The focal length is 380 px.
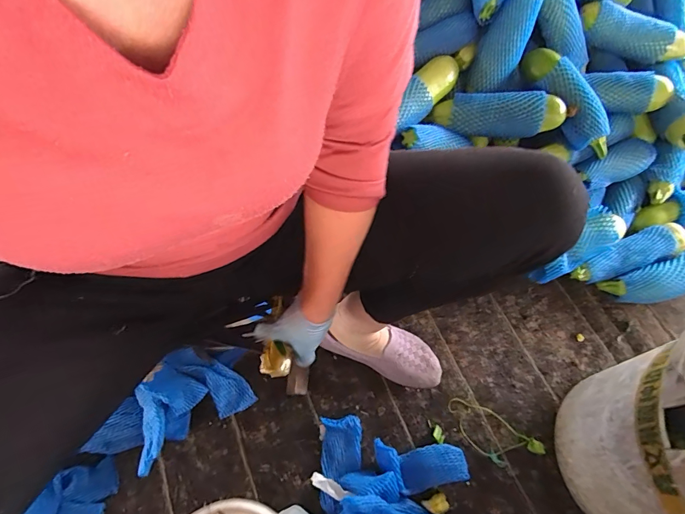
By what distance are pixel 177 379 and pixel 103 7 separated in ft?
1.883

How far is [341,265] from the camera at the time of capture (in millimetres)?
415

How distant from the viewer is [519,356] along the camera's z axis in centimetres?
67.0

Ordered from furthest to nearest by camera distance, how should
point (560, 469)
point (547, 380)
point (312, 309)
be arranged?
point (547, 380) → point (560, 469) → point (312, 309)

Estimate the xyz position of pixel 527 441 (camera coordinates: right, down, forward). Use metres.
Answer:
(0.301, 0.300, 0.600)

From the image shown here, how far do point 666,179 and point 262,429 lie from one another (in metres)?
0.907

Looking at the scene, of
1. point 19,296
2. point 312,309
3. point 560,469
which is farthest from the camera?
point 560,469

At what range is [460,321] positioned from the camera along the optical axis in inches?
27.84

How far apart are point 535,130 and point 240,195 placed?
25.21 inches

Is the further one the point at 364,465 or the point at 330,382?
the point at 330,382

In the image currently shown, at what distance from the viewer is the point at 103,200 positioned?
211 mm

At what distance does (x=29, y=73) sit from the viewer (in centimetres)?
15.8

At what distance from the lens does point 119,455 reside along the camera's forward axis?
0.619 m

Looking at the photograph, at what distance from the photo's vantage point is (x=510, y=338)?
68.6 centimetres

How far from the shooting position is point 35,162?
183mm

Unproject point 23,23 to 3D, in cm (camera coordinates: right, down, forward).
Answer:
(-11.6, -8.5, 14.5)

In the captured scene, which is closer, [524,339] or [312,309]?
[312,309]

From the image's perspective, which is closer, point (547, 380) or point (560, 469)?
point (560, 469)

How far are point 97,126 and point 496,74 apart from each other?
71.0 centimetres

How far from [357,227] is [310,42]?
218mm

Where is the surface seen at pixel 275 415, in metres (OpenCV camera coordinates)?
(-0.113, 0.268, 0.639)

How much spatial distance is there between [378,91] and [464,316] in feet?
1.739

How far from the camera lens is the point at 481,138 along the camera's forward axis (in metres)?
0.719
